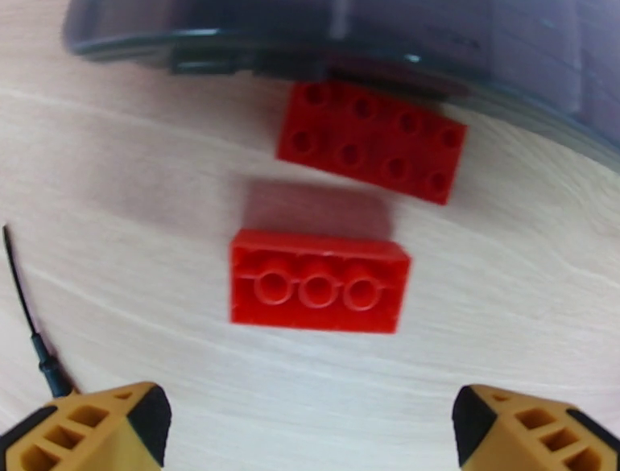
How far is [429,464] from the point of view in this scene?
18.4 cm

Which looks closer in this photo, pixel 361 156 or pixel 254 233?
pixel 361 156

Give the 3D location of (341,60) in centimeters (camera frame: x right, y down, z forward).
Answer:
(0.8, -4.3, 7.5)

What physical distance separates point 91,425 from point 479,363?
182 mm

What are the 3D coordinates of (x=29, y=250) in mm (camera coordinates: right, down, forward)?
(-154, 7, 134)

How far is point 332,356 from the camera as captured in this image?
15.3 cm

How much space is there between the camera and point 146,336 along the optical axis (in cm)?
14.8

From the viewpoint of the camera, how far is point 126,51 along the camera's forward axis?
6.5 centimetres

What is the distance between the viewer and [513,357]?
16.1cm

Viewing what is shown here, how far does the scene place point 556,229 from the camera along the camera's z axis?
14.1 cm

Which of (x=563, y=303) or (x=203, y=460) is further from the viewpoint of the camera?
(x=203, y=460)

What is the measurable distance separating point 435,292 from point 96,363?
0.611ft

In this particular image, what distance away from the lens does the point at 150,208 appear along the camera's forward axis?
132mm

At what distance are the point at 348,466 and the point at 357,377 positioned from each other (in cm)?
8.1

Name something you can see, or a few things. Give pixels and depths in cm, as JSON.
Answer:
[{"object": "table", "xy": [145, 231], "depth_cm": 13.4}, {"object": "upturned red lego brick", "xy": [318, 284], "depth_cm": 12.4}]

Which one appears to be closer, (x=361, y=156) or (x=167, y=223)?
(x=361, y=156)

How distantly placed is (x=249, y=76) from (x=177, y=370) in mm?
142

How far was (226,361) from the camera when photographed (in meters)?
0.153
